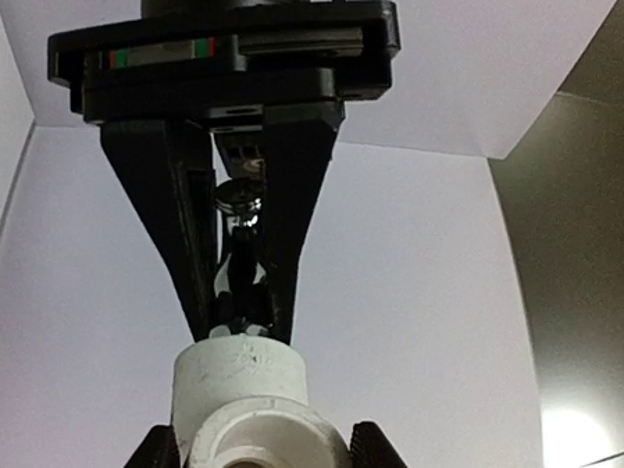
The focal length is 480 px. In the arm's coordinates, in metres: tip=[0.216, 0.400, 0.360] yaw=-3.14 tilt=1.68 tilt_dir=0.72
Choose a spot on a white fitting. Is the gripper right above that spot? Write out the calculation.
White fitting: at (267, 467)
Spot straight below the gripper: (275, 440)
Gap right in the image ≈ -0.003 m
Gap up in the image ≈ 0.008 m (as if seen from straight overhead; perspective puts the point's pixel below the landing spot)
Image right, in the arm's axes = (cos(yaw), sin(yaw)) = (cos(-3.14), sin(-3.14)) = (-1.000, -0.002)
Image up, in the arm's axes = (-sin(yaw), cos(yaw)) = (0.002, -1.000)
Move = gap right * image right + gap up * image up = -0.003 * (-1.000, -0.002) + 0.008 * (0.002, -1.000) = (0.003, -0.008) m
Target = tip + move = (0.216, 0.400) + (0.003, -0.008) = (0.219, 0.392) m
Distance to move = sqrt(0.003^2 + (-0.008)^2) = 0.009 m
Lined up (within 0.02 m)? 0.009 < 0.02, so yes
